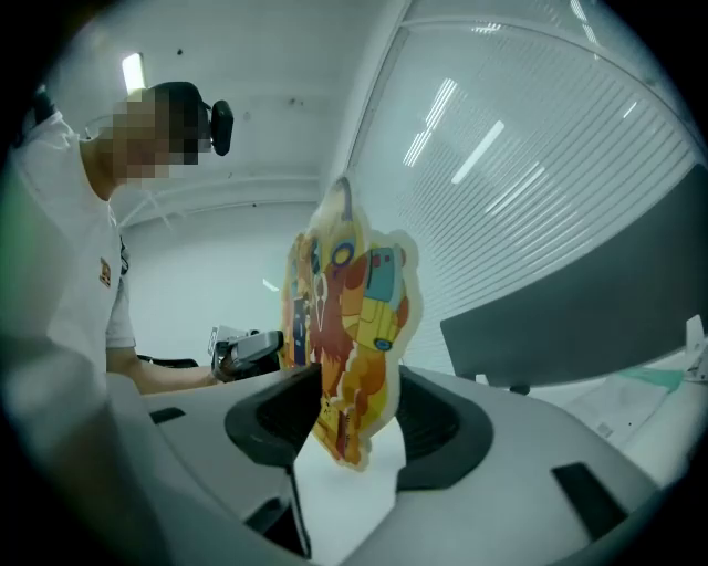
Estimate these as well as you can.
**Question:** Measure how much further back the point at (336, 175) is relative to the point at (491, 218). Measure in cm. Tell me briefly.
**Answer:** 112.1 cm more distance.

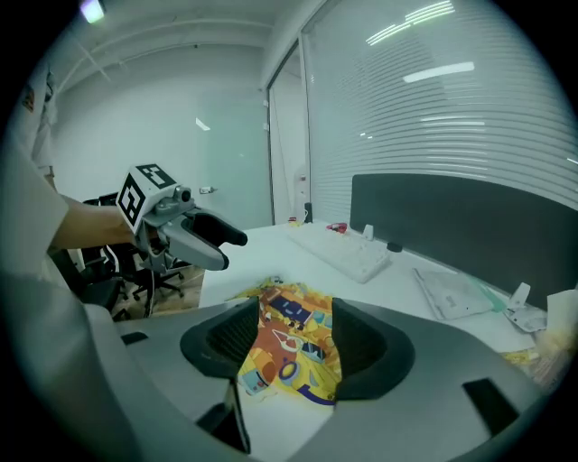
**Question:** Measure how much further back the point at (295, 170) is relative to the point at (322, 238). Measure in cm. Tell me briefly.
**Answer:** 150.9 cm more distance.

